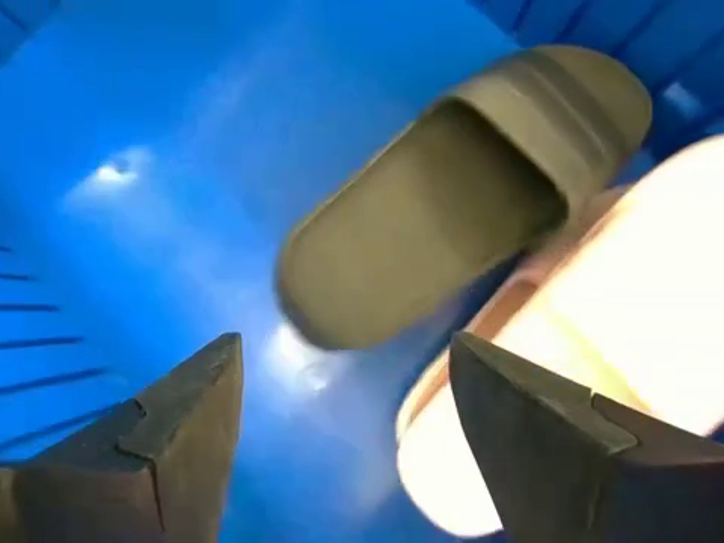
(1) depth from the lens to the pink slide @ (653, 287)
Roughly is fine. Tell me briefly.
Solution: Around 22 centimeters.
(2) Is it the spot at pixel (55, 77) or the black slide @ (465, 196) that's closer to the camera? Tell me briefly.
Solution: the black slide @ (465, 196)
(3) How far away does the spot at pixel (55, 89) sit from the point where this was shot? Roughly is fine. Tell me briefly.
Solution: About 37 centimeters.
